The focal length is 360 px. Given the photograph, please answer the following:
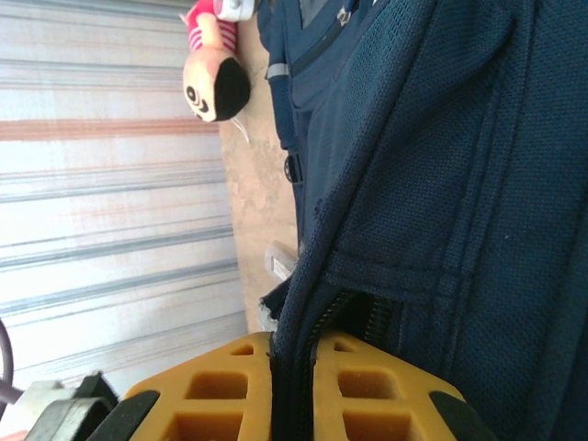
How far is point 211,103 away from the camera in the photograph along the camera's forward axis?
502 mm

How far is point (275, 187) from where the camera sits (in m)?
0.511

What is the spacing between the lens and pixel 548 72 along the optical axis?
0.254 ft

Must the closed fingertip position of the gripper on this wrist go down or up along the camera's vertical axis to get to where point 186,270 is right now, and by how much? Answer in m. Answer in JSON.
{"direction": "down", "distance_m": 0.071}

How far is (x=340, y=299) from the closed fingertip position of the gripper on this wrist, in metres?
0.020

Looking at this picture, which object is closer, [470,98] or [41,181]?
[470,98]

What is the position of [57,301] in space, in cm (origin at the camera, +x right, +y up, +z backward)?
(-41.1, -14.6, -63.0)

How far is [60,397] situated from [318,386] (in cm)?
14.8

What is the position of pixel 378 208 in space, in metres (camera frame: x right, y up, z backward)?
(0.019, 0.002, -0.081)

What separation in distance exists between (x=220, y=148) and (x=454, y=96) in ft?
2.347

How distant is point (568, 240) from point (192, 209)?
0.706m

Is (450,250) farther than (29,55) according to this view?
No

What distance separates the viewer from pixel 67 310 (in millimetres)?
636

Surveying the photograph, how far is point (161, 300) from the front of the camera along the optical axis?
2.322 feet

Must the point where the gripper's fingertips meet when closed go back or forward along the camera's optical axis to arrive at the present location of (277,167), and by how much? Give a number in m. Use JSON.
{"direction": "forward", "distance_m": 0.401}

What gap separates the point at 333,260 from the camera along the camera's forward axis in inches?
3.18

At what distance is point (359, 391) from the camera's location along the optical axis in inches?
2.84

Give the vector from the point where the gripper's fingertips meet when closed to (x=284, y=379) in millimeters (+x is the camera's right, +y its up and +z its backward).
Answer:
(-2, -2, 14)

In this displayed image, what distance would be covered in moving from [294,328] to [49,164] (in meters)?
0.702

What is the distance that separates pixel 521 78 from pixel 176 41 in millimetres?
773

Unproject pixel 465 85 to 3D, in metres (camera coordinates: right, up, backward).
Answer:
(0.039, 0.029, -0.080)

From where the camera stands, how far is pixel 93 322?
0.654m

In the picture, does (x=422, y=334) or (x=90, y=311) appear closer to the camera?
(x=422, y=334)

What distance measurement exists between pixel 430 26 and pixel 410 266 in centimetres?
5.2

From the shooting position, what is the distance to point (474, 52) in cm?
7.8
